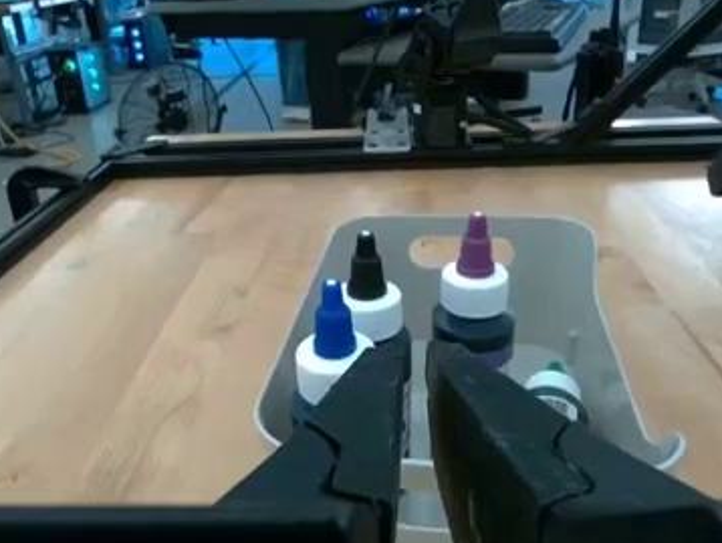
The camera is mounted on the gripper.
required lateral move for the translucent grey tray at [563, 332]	right
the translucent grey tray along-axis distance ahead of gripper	22.7cm
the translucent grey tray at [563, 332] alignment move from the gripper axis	right by 10.9cm / down by 11.2cm
